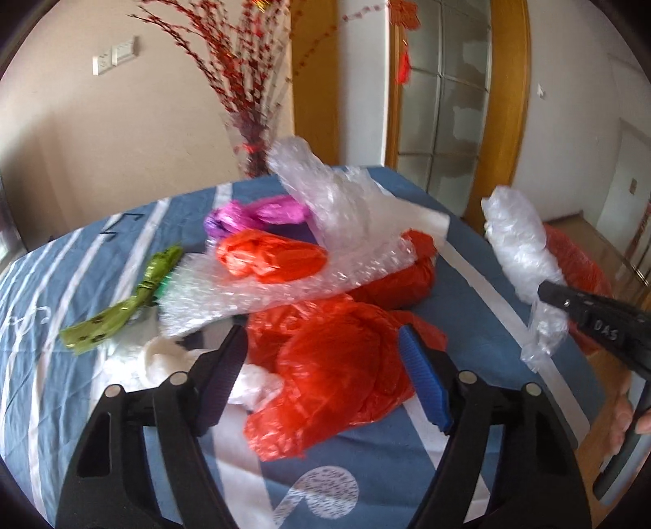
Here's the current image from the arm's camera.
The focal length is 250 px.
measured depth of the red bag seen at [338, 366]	11 centimetres
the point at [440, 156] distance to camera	134 centimetres
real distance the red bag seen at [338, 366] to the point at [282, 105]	84 centimetres
